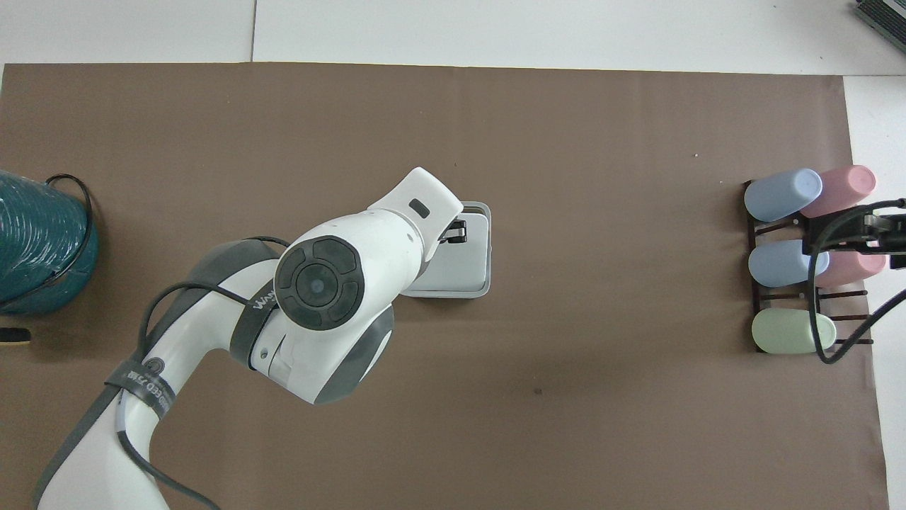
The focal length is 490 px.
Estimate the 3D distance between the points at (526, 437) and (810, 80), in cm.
85.8
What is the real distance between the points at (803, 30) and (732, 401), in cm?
72.9
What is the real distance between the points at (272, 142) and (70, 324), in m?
0.475
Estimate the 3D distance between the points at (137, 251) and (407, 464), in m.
0.614
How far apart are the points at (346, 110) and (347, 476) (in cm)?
65.7
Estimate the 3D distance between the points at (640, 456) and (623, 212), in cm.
43.0
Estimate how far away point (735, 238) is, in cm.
88.9
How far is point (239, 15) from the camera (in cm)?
94.3
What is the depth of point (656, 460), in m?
0.836
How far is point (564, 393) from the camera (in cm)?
85.2
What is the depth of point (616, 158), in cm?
90.6
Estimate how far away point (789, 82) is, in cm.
93.1
